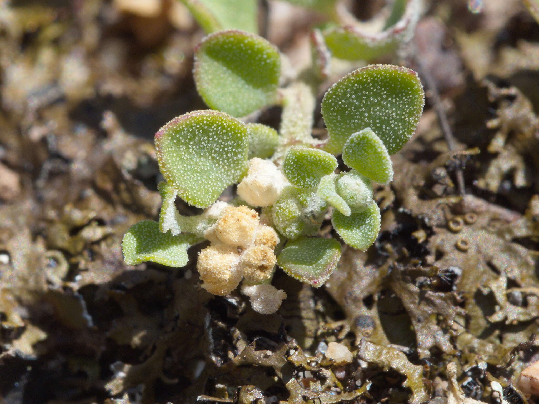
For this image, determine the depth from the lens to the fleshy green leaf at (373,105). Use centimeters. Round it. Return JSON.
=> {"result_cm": 2}
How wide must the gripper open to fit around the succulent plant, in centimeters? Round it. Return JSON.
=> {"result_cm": 1}
